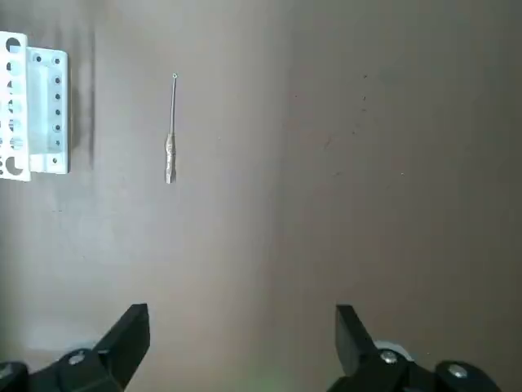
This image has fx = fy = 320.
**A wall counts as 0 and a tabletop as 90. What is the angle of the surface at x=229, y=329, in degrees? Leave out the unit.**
90

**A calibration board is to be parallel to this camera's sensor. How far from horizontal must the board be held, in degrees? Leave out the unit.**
11

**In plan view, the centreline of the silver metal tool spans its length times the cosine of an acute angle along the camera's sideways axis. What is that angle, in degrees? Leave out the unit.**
87

